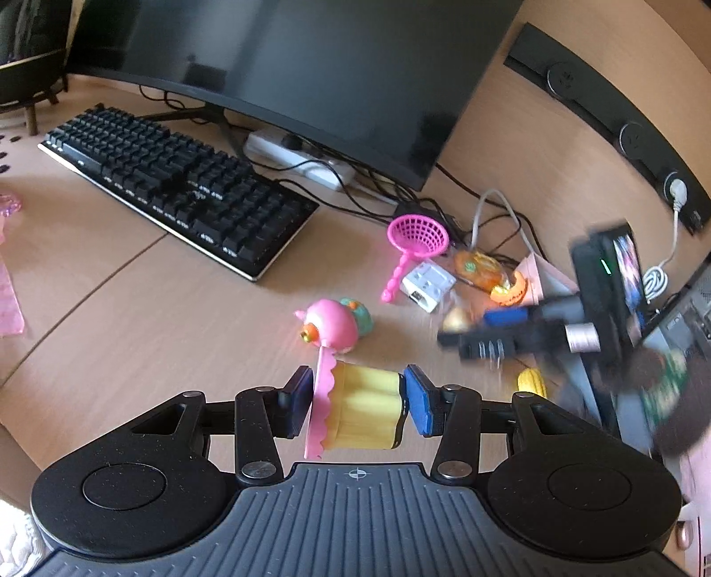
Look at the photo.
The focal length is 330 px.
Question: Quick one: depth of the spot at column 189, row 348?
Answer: 9 inches

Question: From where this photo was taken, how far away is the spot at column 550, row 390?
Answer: 14 inches

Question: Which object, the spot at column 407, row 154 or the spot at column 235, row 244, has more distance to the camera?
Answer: the spot at column 407, row 154

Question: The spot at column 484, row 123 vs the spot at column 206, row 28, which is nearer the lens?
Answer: the spot at column 206, row 28

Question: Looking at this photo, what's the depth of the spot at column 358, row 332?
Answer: 11 inches

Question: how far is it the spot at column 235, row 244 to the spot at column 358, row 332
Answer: 5 inches

